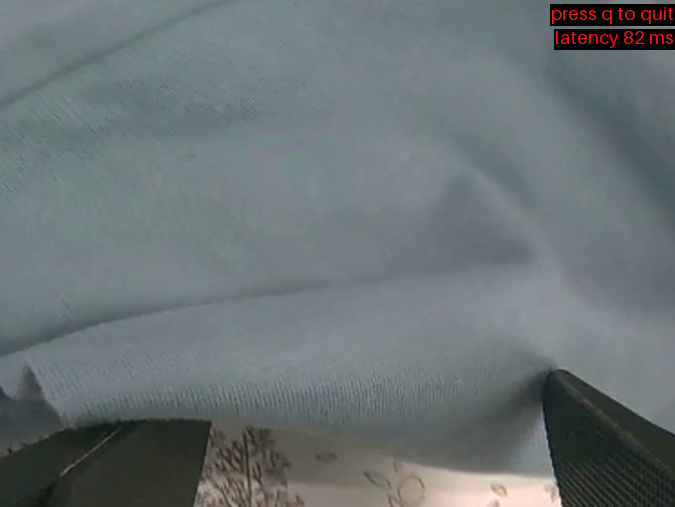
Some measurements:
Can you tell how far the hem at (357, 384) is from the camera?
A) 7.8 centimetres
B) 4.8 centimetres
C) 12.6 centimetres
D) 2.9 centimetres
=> C
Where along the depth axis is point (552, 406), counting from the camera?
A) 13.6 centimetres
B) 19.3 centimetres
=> A
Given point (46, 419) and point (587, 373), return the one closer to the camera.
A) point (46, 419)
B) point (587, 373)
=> A
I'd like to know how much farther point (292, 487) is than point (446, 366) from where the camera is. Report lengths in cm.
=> 2.5 centimetres
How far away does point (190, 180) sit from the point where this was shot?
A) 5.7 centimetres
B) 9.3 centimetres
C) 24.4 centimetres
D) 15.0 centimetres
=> D
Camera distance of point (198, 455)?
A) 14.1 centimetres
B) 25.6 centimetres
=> A
